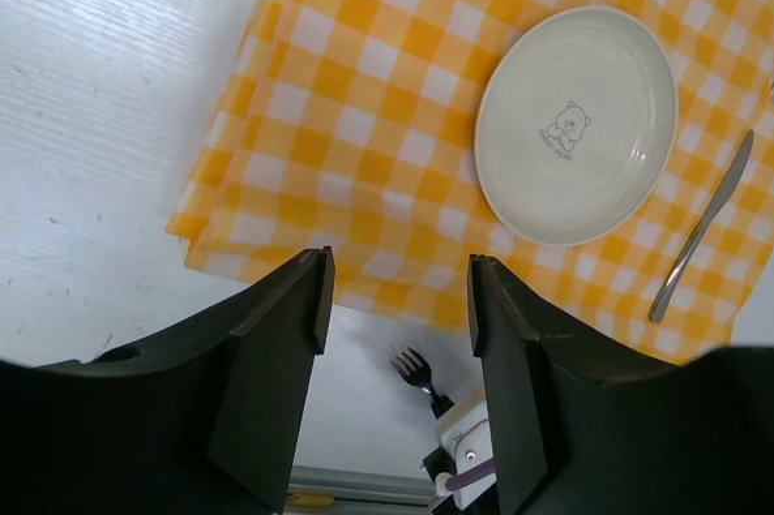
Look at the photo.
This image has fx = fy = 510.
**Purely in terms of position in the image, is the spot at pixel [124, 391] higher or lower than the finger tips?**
In the image, the spot at pixel [124, 391] appears lower than the finger tips.

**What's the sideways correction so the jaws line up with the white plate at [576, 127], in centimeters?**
The TCP must translate sideways to align with the white plate at [576, 127], by 14.0 cm right.

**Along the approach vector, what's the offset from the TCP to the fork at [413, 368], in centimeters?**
Along the tool axis, the fork at [413, 368] sits beyond the tool tip by 9.8 cm.

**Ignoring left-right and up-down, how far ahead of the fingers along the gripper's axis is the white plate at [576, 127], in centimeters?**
Projected onto the approach axis, the distance from the fingertips to the white plate at [576, 127] comes to 25.3 cm.

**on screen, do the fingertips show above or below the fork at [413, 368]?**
The fingertips appear above the fork at [413, 368] in the image.

